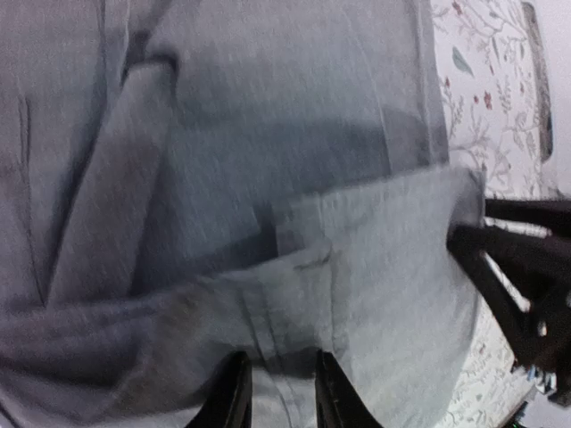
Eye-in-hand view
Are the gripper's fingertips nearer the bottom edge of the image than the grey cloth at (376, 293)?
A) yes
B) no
A)
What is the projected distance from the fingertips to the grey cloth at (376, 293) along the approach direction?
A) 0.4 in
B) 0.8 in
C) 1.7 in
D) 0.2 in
B)
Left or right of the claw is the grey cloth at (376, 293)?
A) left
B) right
B)
